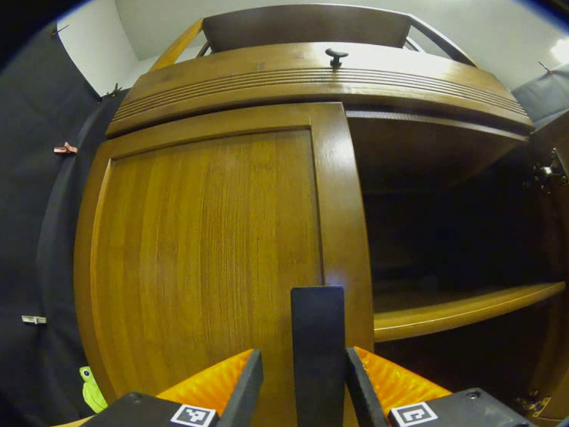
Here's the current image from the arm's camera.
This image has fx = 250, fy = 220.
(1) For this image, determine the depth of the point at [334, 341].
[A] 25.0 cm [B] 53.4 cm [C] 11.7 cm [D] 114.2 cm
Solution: [C] 11.7 cm
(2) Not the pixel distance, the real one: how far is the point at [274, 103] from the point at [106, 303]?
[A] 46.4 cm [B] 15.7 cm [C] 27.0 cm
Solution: [C] 27.0 cm
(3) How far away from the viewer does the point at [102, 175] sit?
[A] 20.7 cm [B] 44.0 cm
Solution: [A] 20.7 cm
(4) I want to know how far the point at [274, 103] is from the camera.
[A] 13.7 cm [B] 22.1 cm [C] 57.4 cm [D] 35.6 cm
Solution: [B] 22.1 cm
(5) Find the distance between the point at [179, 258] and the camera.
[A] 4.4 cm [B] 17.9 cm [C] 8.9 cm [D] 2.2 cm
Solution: [B] 17.9 cm
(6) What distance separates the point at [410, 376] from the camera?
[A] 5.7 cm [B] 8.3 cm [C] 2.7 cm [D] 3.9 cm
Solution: [B] 8.3 cm
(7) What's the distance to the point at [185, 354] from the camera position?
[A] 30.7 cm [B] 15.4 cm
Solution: [B] 15.4 cm
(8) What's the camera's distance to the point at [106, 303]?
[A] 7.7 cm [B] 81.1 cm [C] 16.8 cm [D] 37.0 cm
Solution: [C] 16.8 cm
